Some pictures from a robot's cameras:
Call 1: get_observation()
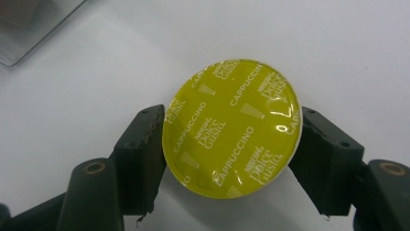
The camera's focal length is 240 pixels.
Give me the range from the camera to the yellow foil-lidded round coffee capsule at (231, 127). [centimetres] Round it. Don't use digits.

eight centimetres

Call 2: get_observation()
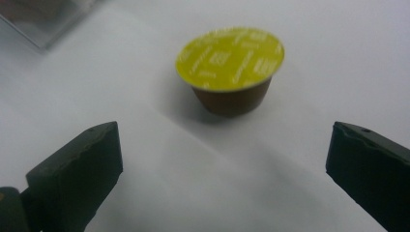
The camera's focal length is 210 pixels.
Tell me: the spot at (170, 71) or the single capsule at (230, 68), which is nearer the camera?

the single capsule at (230, 68)

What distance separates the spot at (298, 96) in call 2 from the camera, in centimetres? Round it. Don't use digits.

fourteen centimetres

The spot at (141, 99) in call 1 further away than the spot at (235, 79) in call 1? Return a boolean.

true

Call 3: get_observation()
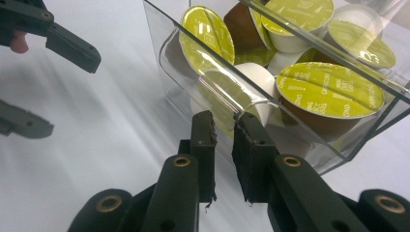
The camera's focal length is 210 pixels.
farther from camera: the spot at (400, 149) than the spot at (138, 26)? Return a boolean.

false

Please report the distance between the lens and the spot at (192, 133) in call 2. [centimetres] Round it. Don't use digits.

thirteen centimetres

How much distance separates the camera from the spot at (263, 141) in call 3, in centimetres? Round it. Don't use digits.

eight centimetres

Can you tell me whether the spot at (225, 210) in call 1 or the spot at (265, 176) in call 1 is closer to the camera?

the spot at (265, 176) in call 1

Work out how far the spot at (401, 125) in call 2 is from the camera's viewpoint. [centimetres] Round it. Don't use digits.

thirteen centimetres

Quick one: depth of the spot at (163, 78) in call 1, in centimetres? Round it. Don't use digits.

thirteen centimetres

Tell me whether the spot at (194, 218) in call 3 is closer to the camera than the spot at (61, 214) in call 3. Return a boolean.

true

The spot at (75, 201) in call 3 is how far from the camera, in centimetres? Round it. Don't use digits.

sixteen centimetres

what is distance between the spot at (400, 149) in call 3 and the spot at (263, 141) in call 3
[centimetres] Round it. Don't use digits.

twenty-one centimetres

